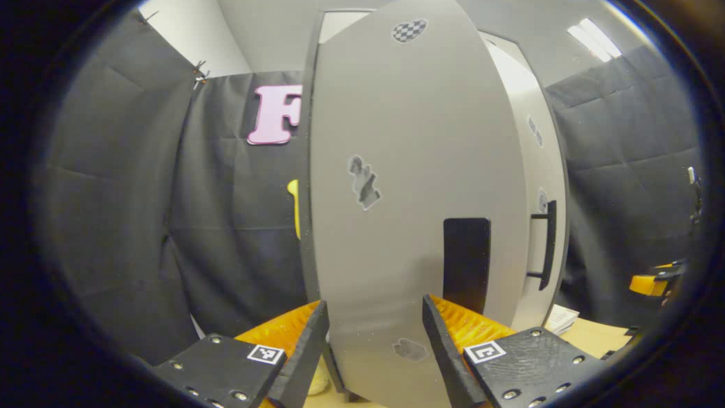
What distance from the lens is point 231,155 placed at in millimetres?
815

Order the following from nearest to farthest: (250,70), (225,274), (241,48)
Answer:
1. (225,274)
2. (241,48)
3. (250,70)

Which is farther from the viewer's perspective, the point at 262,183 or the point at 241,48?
the point at 241,48

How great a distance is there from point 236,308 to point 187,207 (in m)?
0.510

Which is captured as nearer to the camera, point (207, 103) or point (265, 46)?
point (207, 103)

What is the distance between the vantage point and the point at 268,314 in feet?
2.439

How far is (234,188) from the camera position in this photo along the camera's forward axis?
0.799 metres

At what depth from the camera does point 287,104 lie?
2.988ft

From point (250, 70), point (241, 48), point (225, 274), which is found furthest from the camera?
point (250, 70)

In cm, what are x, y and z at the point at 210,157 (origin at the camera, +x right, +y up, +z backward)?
(-66.6, 21.6, -78.1)

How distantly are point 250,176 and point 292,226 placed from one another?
0.961 ft

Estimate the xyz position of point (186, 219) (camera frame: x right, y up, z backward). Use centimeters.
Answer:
(-72.5, -9.0, -69.8)

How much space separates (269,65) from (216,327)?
117.87 inches

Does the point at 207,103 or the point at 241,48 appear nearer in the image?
the point at 207,103

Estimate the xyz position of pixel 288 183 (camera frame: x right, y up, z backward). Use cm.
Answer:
(-30.6, 9.4, -86.9)

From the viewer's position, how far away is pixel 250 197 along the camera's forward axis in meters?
0.815

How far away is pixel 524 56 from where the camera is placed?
0.355 metres

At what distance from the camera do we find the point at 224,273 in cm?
72.1

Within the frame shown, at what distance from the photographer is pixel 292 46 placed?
1800 mm

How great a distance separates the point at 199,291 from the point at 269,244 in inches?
16.40

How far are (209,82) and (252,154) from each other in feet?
2.044

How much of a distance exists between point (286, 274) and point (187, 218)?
19.38 inches

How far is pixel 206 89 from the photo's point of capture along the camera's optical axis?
0.808 m
